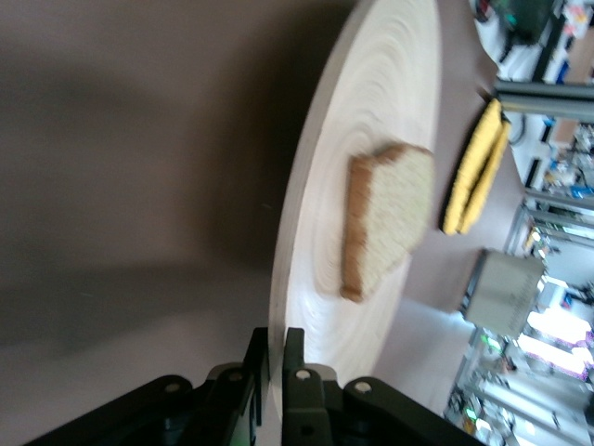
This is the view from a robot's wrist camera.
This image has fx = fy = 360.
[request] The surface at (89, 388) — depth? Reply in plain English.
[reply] The distance between the camera and the surface at (89, 388) comes out to 17.3 cm.
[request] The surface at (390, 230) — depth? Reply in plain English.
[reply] The distance between the camera and the surface at (390, 230) comes out to 27.3 cm.
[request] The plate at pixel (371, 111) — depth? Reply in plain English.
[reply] The distance between the camera and the plate at pixel (371, 111) comes out to 23.8 cm.
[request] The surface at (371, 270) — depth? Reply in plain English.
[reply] The distance between the camera and the surface at (371, 270) comes out to 26.7 cm.
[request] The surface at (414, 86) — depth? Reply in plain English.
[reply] The distance between the camera and the surface at (414, 86) comes out to 27.3 cm.
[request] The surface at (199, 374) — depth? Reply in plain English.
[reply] The distance between the camera and the surface at (199, 374) comes out to 23.3 cm.
